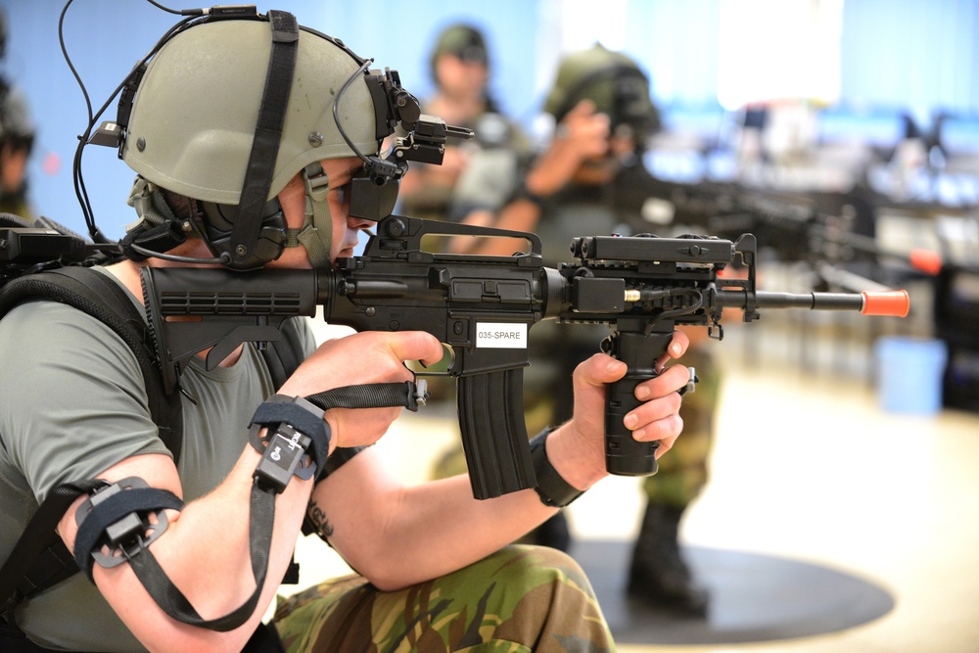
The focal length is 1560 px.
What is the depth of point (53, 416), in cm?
156.1
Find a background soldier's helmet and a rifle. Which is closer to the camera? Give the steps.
Background soldier's helmet: pixel (606, 91), depth ≈ 323.1 cm
Rifle: pixel (488, 315), depth ≈ 181.9 cm
Compare the depths: 181.9 < 323.1
Closer to the camera: rifle
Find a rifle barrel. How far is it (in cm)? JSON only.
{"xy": [823, 302], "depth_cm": 191.5}
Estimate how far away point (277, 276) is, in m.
1.723
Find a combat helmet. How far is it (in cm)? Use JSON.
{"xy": [256, 134], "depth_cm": 166.7}
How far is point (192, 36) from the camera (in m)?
1.689
